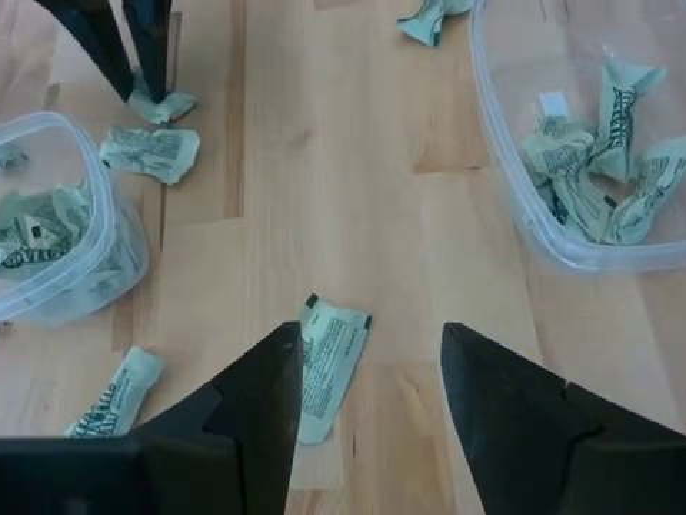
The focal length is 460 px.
jaws-to-tub at column 626, row 129 translation: 12.4 cm to the right, 4.1 cm up, 12.1 cm forward.
lateral correction for the flat sachet at column 327, row 364: 1.2 cm to the left.
sideways alignment to the cup at column 27, row 235: 14.5 cm to the left.
viewer distance to the flat sachet at column 327, row 364: 20.3 cm.
